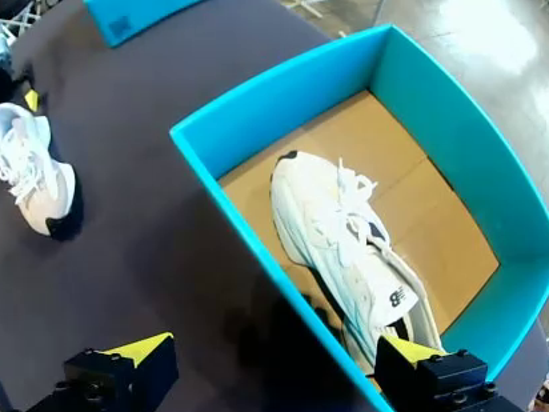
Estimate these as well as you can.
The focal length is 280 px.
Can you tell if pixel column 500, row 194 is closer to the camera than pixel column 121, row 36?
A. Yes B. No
A
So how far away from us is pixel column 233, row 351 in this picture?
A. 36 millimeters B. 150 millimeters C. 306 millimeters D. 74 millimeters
C
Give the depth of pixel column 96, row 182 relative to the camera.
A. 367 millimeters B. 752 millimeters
A
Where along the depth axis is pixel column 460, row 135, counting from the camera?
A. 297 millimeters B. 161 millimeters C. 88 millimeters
A
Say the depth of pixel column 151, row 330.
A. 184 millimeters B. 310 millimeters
B
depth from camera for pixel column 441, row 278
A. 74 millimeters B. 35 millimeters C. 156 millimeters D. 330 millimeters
D
